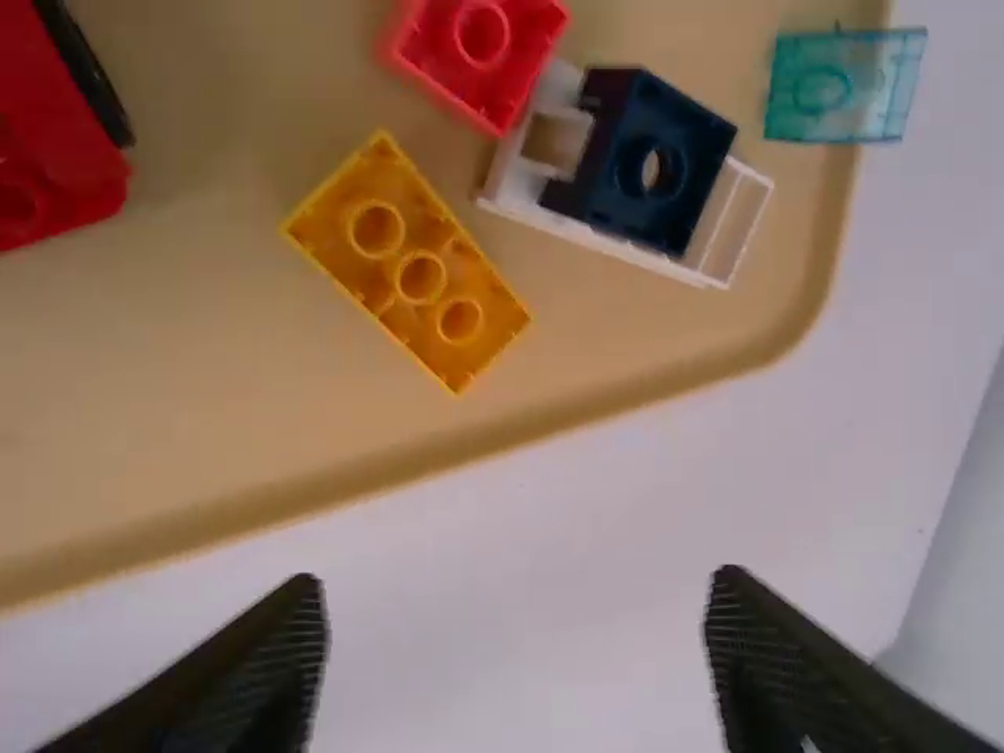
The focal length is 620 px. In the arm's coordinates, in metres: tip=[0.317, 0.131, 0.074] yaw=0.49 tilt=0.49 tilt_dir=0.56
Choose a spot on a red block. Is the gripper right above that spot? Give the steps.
Red block: at (479, 54)
Where the gripper would land: (350, 373)
Offset right in the image: about 0.033 m
Offset up in the image: about 0.082 m
Image right, in the arm's axes = (cos(yaw), sin(yaw)) = (cos(0.49), sin(0.49)) = (0.882, 0.471)
Image up, in the arm's axes = (-sin(yaw), cos(yaw)) = (-0.471, 0.882)
Move = offset right * image right + offset up * image up = 0.033 * (0.882, 0.471) + 0.082 * (-0.471, 0.882) = (-0.010, 0.088) m
Goal = tip + move = (0.317, 0.131) + (-0.010, 0.088) = (0.307, 0.219) m
Distance to move = sqrt((-0.010)^2 + 0.088^2) = 0.089 m
Lined up (within 0.02 m)? 0.089 >= 0.02, so no
